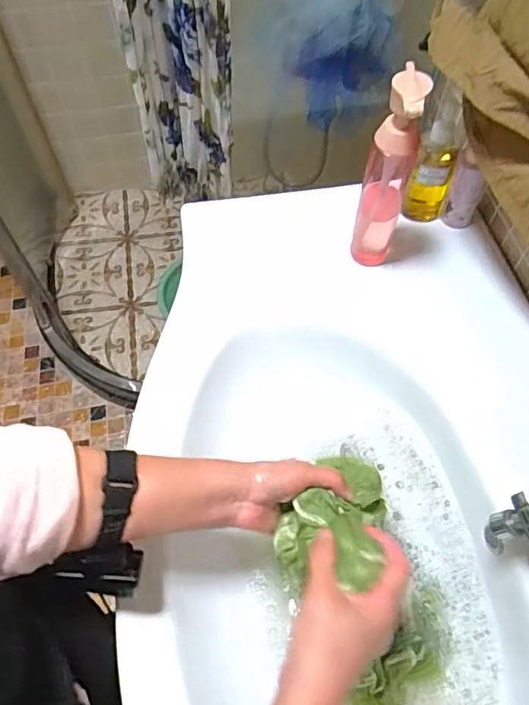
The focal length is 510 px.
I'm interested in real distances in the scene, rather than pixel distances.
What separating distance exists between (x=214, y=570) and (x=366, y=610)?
0.240 metres

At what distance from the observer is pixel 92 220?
79.23 inches

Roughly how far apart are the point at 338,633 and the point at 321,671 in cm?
2.6

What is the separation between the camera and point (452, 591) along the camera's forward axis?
0.570m

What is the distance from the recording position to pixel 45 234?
75.65 inches

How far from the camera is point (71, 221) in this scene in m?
2.094

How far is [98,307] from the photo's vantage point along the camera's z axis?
1742 millimetres

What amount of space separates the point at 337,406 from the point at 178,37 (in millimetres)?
485

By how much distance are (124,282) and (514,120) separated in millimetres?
1529

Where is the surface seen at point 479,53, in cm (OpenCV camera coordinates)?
(20.2, -28.0, 48.2)

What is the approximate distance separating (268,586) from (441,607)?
0.189m

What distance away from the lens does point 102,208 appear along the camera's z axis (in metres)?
2.067

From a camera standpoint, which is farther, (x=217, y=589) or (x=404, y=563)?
(x=217, y=589)

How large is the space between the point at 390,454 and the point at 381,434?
0.088 feet

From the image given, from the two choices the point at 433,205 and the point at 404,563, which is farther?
the point at 433,205

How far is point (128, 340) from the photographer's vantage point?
5.481 feet

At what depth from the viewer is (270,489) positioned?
0.450 metres

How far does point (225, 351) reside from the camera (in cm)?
65.3

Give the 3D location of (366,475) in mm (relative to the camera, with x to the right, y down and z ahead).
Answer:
(97, 117, 490)

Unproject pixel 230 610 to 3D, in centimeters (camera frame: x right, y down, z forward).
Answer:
(-3.6, 27.4, 54.6)

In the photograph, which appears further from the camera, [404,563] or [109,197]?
[109,197]

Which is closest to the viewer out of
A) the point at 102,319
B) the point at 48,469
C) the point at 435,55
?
the point at 48,469

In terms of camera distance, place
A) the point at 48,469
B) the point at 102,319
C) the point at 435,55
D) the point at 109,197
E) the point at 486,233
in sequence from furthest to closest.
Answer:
the point at 109,197, the point at 102,319, the point at 486,233, the point at 435,55, the point at 48,469
